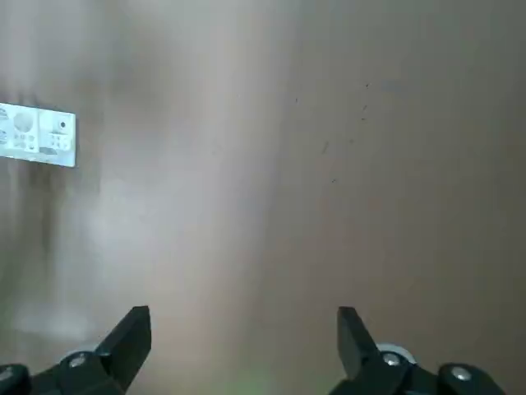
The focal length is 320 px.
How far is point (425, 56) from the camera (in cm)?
52.5
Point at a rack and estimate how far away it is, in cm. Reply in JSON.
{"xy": [37, 137], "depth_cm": 59.1}
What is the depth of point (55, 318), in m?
0.67
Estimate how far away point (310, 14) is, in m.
0.53
